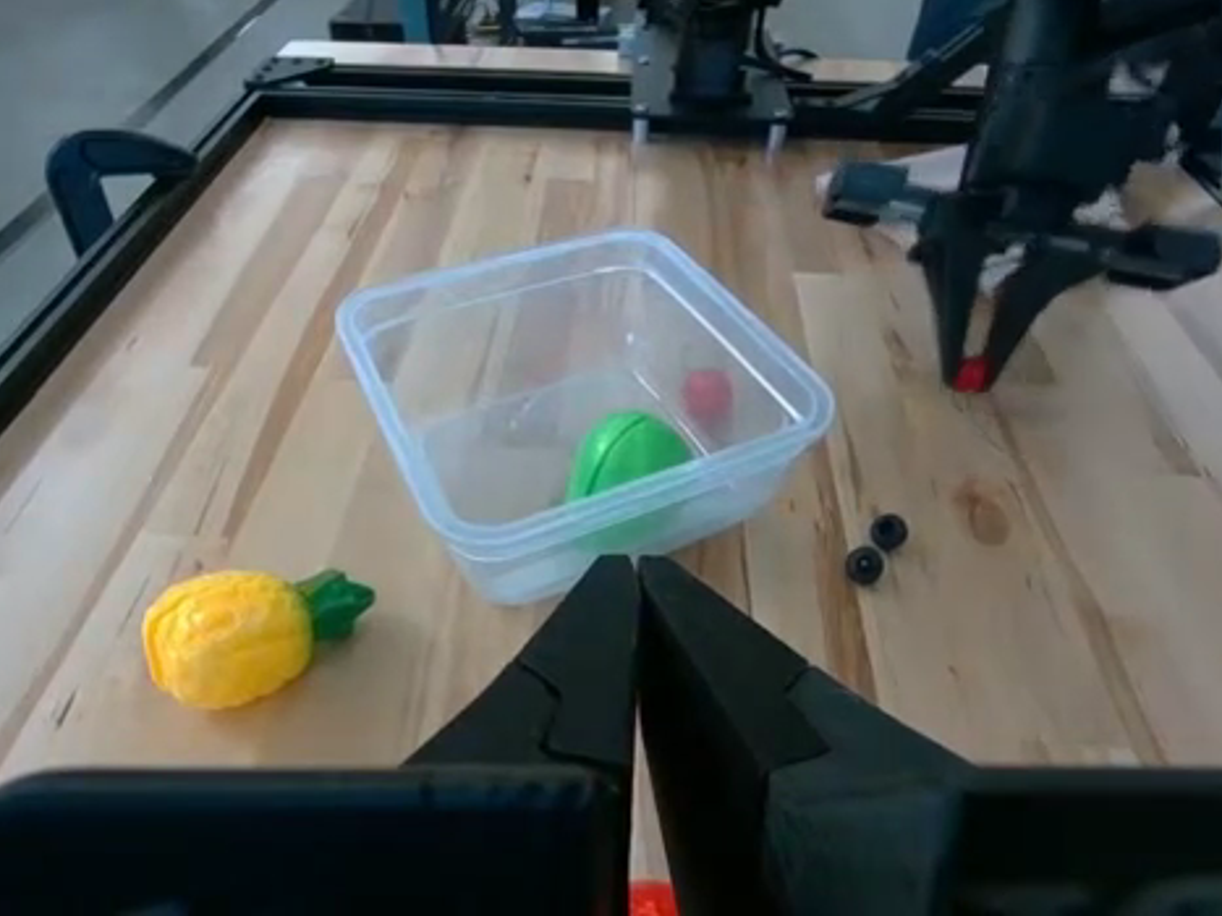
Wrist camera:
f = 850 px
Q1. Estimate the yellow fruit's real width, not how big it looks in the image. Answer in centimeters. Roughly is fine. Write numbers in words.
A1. Five centimetres

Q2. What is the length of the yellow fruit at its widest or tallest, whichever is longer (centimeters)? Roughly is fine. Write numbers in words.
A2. Seven centimetres

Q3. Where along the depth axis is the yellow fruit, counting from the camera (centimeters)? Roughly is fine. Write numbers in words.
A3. Twenty-nine centimetres

